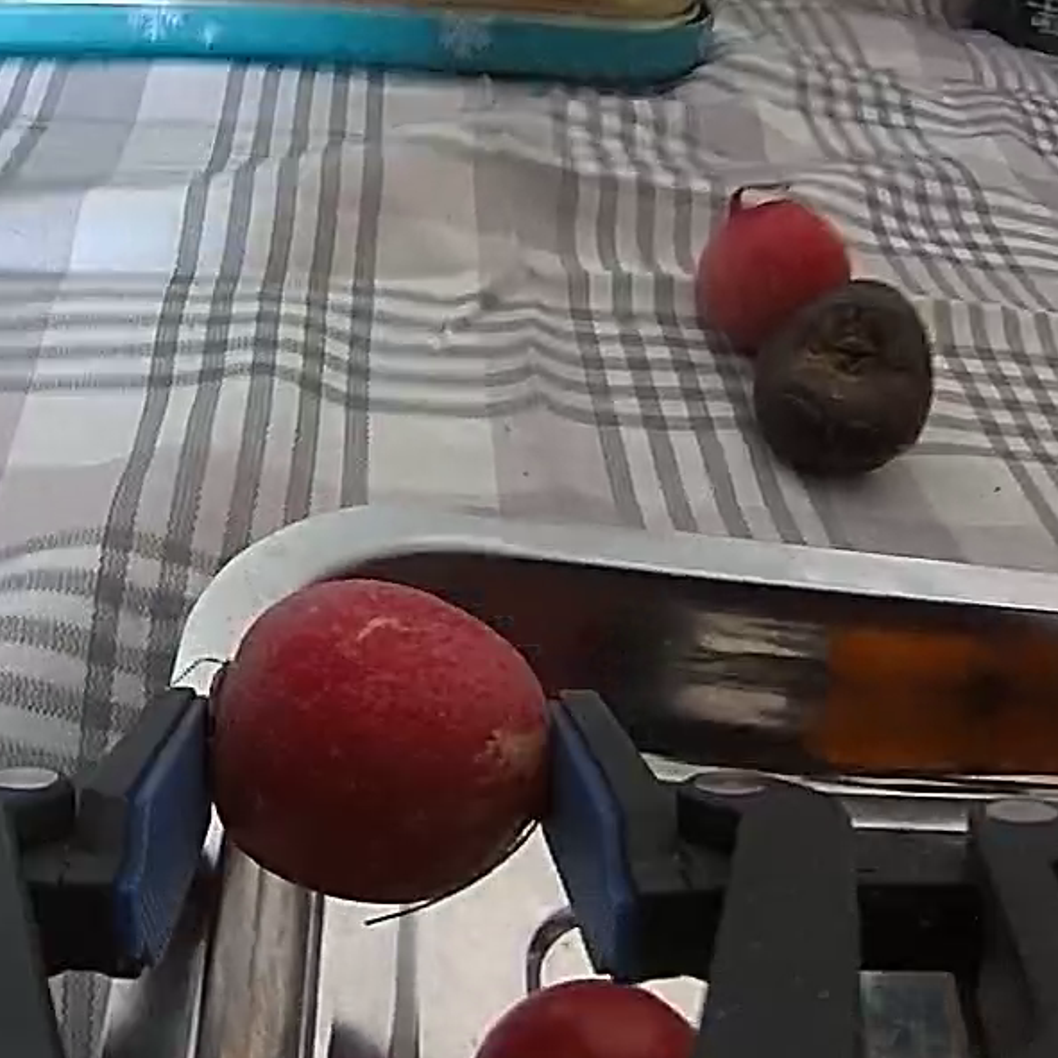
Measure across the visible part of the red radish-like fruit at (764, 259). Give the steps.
Physical size ≈ 3.8 cm
Opposite edges: (696, 312), (822, 215)
Size in the image = √((822 − 696)² + (312 − 215)²) = 159 px
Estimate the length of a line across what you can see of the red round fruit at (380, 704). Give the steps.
Physical size ≈ 3.5 cm
Opposite edges: (374, 905), (385, 582)
Size in the image = √((385 − 374)² + (905 − 582)²) = 323 px
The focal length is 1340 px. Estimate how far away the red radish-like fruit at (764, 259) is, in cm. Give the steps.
Depth = focal length × physical size ÷ size in the image = 1340 × 3.8 ÷ 159 = 32.0 cm
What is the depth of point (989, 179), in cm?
40.5
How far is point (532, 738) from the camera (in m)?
0.135
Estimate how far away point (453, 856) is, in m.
0.132
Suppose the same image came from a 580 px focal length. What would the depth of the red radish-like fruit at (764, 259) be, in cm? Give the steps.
Depth = focal length × physical size ÷ size in the image = 580 × 3.8 ÷ 159 = 13.9 cm
